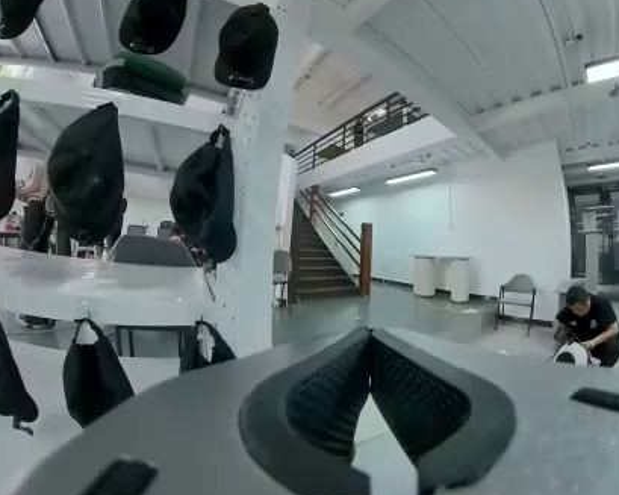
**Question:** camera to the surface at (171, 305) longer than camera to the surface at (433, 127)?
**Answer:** no

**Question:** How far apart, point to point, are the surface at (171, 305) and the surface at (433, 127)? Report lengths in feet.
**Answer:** 11.0 feet

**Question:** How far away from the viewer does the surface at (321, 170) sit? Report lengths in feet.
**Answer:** 15.7 feet

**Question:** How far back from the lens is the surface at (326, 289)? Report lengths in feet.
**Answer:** 11.7 feet

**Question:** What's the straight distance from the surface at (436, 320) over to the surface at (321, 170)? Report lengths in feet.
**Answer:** 12.1 feet

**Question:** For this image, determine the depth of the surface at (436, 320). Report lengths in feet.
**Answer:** 8.1 feet

